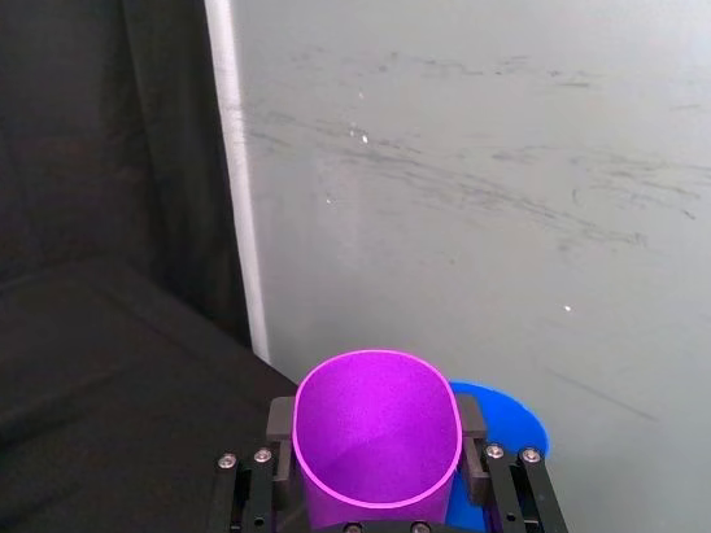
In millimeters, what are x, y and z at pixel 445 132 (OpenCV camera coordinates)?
(109, -162, 619)

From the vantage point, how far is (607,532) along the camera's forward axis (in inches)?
25.22

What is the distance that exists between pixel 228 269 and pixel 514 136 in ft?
2.152

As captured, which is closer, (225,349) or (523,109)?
(523,109)

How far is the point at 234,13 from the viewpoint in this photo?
0.848 meters

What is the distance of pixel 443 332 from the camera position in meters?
0.734

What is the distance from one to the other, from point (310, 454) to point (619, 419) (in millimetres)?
521

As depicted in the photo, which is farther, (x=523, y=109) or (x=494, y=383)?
(x=494, y=383)

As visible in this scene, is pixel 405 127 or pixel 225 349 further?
pixel 405 127

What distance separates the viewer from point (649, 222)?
0.485 meters

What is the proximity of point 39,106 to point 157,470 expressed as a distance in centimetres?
54.2

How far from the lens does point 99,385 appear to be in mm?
519

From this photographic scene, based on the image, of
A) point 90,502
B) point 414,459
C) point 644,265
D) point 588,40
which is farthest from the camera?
point 644,265

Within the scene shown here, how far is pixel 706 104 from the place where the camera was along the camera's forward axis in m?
0.423

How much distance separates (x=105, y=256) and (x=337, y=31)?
0.499 meters

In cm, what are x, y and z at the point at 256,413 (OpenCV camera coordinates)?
(-9.4, 13.9, 48.5)

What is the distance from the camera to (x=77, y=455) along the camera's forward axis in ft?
1.429

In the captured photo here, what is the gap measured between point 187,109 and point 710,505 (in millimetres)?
877

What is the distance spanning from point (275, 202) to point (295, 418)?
820 millimetres

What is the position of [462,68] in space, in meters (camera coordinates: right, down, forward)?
(0.121, -0.225, 0.574)

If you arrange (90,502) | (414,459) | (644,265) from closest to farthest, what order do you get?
(414,459) < (90,502) < (644,265)

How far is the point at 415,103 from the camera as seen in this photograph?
2.090ft

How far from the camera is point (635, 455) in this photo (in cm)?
57.8
